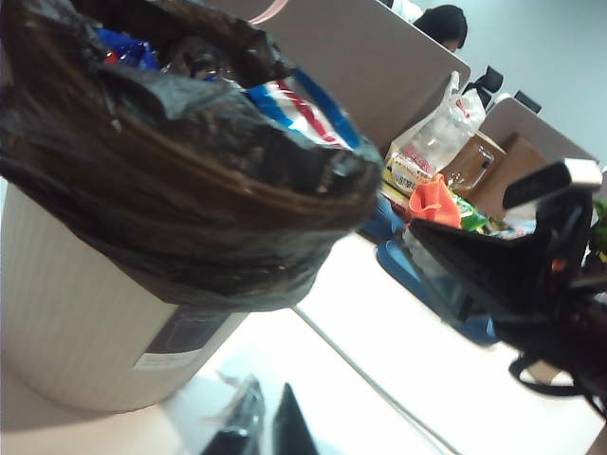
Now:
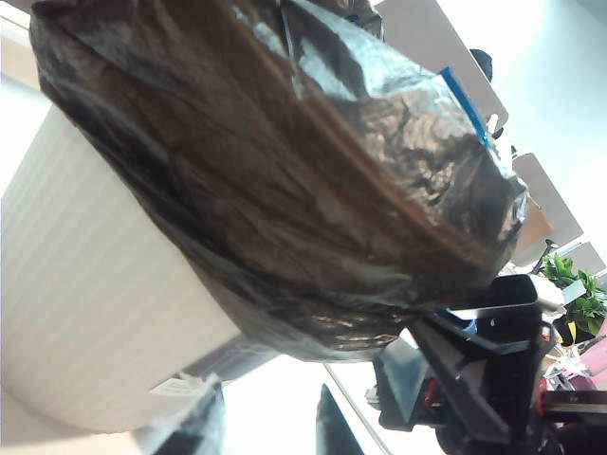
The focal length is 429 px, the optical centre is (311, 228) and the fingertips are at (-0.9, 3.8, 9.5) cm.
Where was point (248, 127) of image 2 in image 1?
[102, 157]
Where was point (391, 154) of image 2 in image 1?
[202, 152]
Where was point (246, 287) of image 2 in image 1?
[148, 266]
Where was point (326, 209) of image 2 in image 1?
[171, 198]
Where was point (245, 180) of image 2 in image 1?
[121, 192]
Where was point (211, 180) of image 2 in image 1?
[99, 197]
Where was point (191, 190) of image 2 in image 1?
[92, 208]
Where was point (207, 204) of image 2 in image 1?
[104, 215]
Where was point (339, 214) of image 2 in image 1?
[180, 200]
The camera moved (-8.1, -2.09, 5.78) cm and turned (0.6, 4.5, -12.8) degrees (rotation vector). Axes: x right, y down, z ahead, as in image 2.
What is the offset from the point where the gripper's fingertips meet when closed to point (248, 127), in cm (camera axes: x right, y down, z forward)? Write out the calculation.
In image 1: (102, 157)
Lens distortion: small
With the camera's turn undone = (102, 157) rotated by (-0.6, -4.5, 12.8) degrees = (81, 109)
Parallax in x = 81 − 248 = -167 px
Pixels from centre = 81 − 311 = -230 px
Depth = (focal length × move right − pixels from centre × move ahead) ÷ parallax = (429 × (-8.1) − (-230) × 5.78) ÷ (-167) = (-3474.9 − (-1329.4)) ÷ (-167) = -2145.5 ÷ (-167) = 12.8 cm
Right of the camera = (x − centre x) × depth ÷ focal length = (248 − 311) × 12.8 ÷ 429 = -1.9 cm
Down from the camera = (y − centre y) × depth ÷ focal length = (127 − 228) × 12.8 ÷ 429 = -3.0 cm
Offset = (right, down, depth) − fingertips = (-1.9, -3.0, 12.8) − (-0.9, 3.8, 9.5) = (-1.0, -6.8, 3.3) cm
If I closed now, would that point be between the fingertips? no
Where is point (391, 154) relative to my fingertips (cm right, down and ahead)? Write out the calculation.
In image 1: (202, 152)
Lens distortion: small
With the camera's turn undone = (202, 152) rotated by (-0.6, -4.5, 12.8) degrees = (186, 129)
Parallax in x = 186 − 391 = -205 px
Pixels from centre = 186 − 311 = -125 px
Depth = (focal length × move right − pixels from centre × move ahead) ÷ parallax = (429 × (-8.1) − (-125) × 5.78) ÷ (-205) = (-3474.9 − (-722.5)) ÷ (-205) = -2752.4 ÷ (-205) = 13.4 cm
Right of the camera = (x − centre x) × depth ÷ focal length = (391 − 311) × 13.4 ÷ 429 = 2.5 cm
Down from the camera = (y − centre y) × depth ÷ focal length = (154 − 228) × 13.4 ÷ 429 = -2.3 cm
Offset = (right, down, depth) − fingertips = (2.5, -2.3, 13.4) − (-0.9, 3.8, 9.5) = (3.4, -6.1, 3.9) cm
If I closed now, would that point be between the fingertips? no
